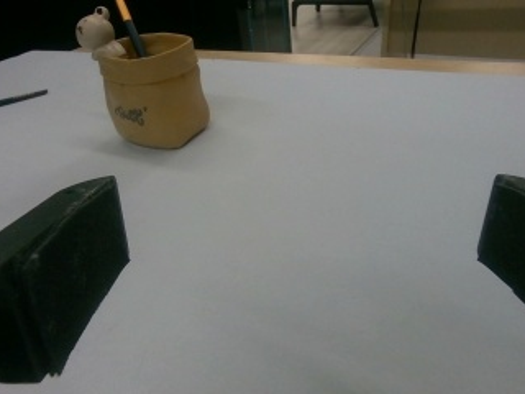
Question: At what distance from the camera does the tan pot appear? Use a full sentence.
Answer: In camera coordinates, the tan pot has a depth of 27.0 centimeters.

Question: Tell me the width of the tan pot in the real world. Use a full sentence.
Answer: The tan pot measures 7.8 centimeters across.

